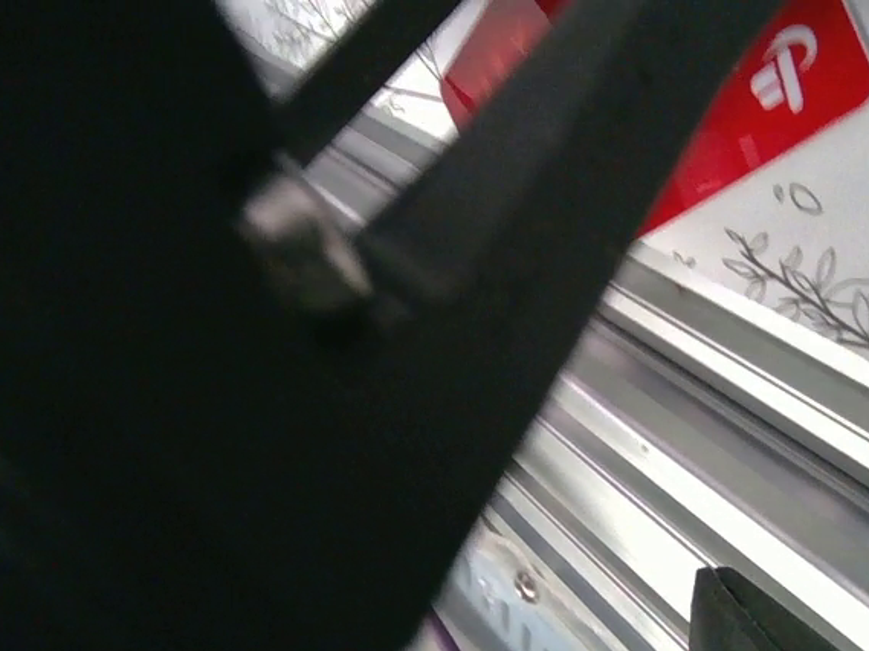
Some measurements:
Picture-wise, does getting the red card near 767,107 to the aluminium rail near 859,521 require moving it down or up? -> down
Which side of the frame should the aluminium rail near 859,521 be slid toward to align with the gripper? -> left
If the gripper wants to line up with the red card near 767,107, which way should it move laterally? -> right
